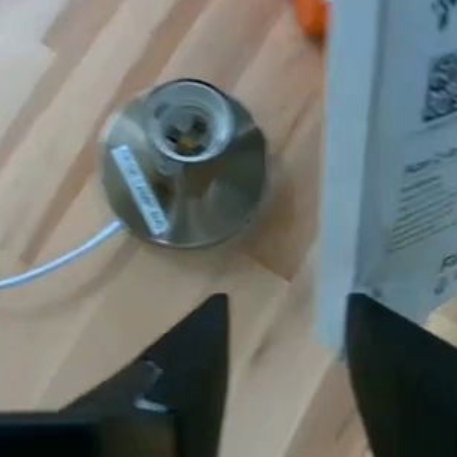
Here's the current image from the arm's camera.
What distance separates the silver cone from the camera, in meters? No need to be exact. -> About 0.22 m
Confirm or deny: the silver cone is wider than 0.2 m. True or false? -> False
